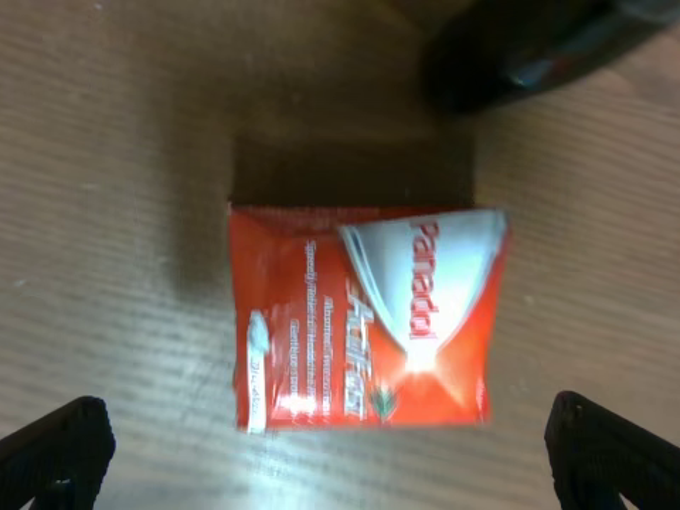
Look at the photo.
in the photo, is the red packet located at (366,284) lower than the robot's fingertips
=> No.
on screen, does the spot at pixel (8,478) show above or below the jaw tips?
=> Below.
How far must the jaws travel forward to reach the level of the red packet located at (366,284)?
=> 0.046 m.
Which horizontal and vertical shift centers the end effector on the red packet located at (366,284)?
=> Right 0.015 m, then up 0.006 m.
